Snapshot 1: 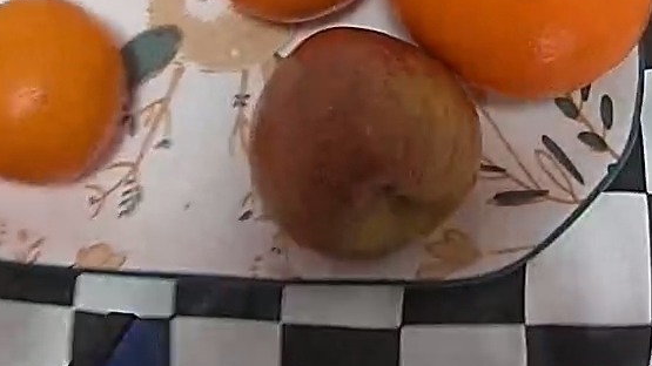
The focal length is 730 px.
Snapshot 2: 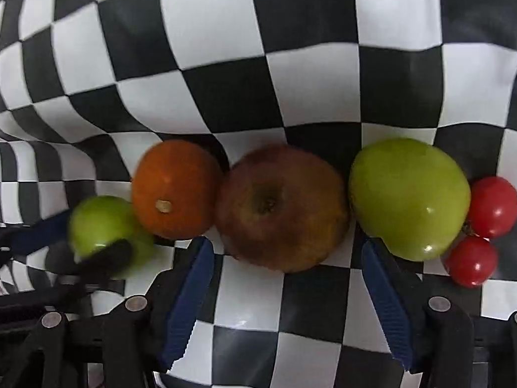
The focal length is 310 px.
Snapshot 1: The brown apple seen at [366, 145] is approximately 2.6 inches in width.
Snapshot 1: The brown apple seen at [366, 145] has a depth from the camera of 7.5 inches.
